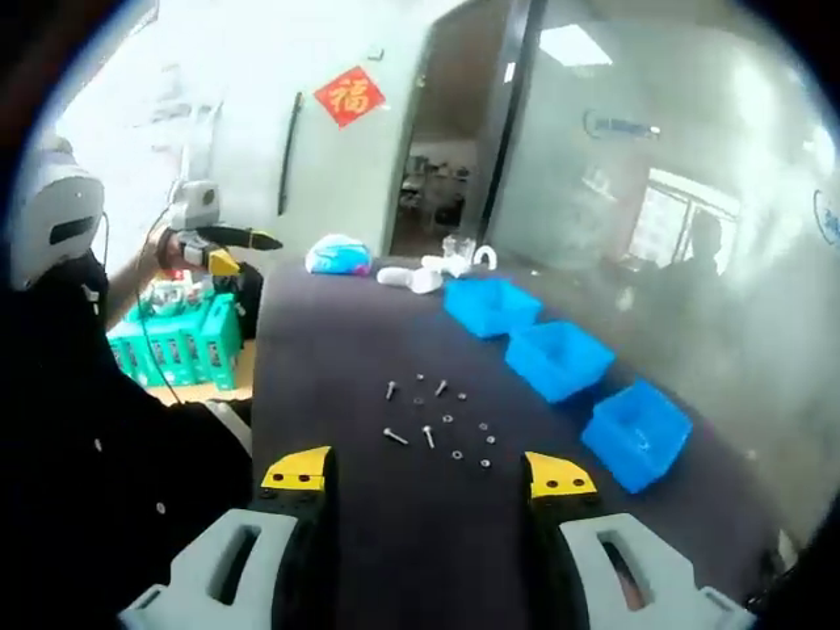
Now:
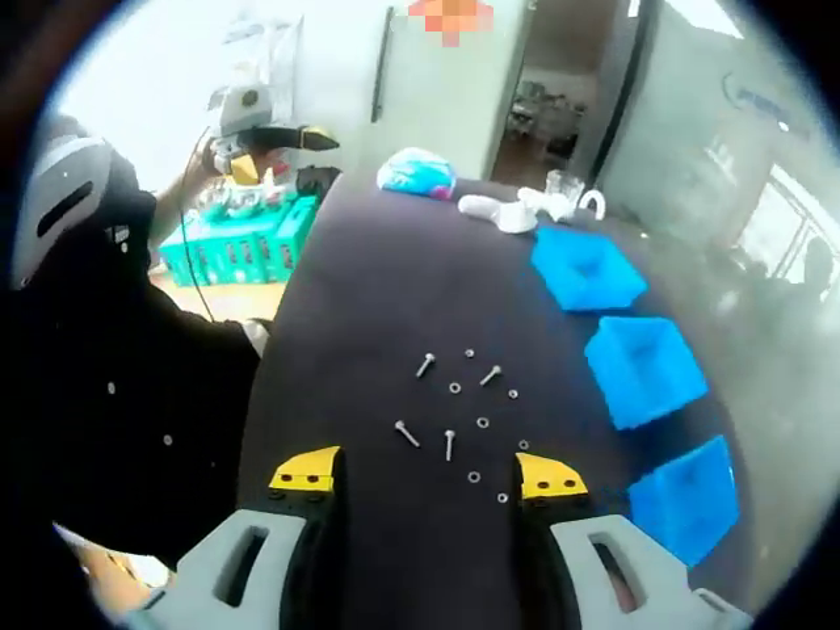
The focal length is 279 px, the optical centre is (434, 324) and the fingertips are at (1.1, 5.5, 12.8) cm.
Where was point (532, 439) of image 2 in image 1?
[488, 421]
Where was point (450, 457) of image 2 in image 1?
[433, 444]
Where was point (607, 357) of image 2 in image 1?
[524, 356]
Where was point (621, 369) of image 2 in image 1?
[539, 362]
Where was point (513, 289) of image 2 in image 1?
[437, 330]
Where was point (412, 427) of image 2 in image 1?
[397, 431]
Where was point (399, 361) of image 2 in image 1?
[369, 391]
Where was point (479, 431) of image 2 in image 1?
[447, 424]
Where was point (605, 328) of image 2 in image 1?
[516, 337]
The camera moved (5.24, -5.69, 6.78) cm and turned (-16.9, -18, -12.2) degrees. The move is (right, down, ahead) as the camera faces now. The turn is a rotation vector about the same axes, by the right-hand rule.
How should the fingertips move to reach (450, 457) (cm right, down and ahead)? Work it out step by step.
In image 1: (433, 444)
Lens distortion: small
Without the rotation = (433, 444) rotated by (16.9, 18, 12.2) degrees = (504, 364)
Shift in y = 364 - 457 = -93 px
Pixels from centre = 364 - 324 = 40 px
Depth = (focal length × move down - pixels from centre × move ahead) / shift = (279 × (-5.69) - 40 × 6.78) / (-93) = (-1587.51 - 271.2) / (-93) = -1858.71 / (-93) = 20.0 cm
Right of the camera ≈ 1.3 cm
Down from the camera ≈ 10.4 cm
From the fingertips = (right, down, depth) - fingertips = (1.3, 10.4, 20.0) - (1.1, 5.5, 12.8) = (0.2, 4.9, 7.2) cm
Would closing now pinch that exact spot? no
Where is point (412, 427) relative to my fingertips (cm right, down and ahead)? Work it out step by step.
In image 1: (397, 431)
Lens distortion: small
Without the rotation = (397, 431) rotated by (16.9, 18, 12.2) degrees = (473, 343)
Shift in y = 343 - 427 = -84 px
Pixels from centre = 343 - 324 = 19 px
Depth = (focal length × move down - pixels from centre × move ahead) / shift = (279 × (-5.69) - 19 × 6.78) / (-84) = (-1587.51 - 128.82) / (-84) = -1716.33 / (-84) = 20.4 cm
Right of the camera ≈ -1.7 cm
Down from the camera ≈ 7.9 cm
From the fingertips = (right, down, depth) - fingertips = (-1.7, 7.9, 20.4) - (1.1, 5.5, 12.8) = (-2.8, 2.4, 7.6) cm
Would closing now pinch that exact spot? no
